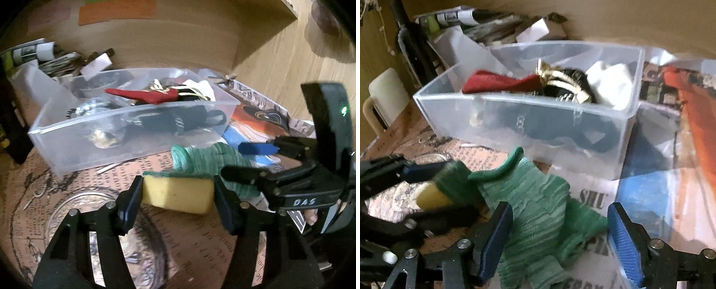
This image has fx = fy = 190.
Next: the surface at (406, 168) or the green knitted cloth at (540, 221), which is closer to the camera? The green knitted cloth at (540, 221)
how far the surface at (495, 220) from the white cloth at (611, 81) 0.135 m
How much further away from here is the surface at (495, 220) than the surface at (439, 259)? 0.028 m
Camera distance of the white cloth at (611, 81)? 0.145 m
